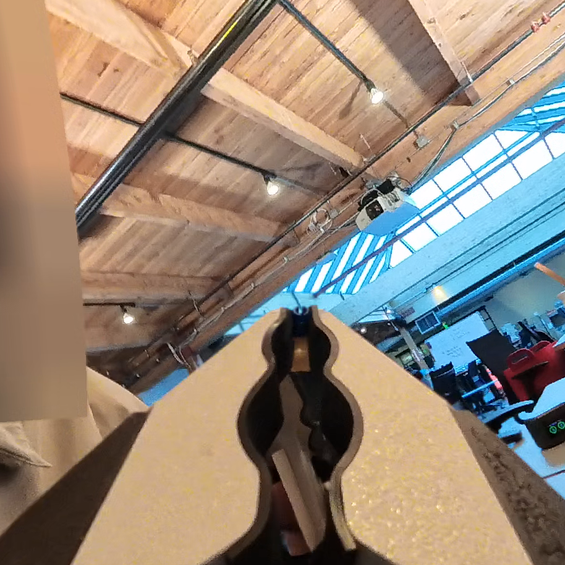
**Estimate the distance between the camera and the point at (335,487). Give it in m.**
Estimated at 0.08 m.

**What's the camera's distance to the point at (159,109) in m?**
3.26 m from the camera.

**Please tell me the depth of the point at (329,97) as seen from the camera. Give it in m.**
The point at (329,97) sits about 4.61 m away.

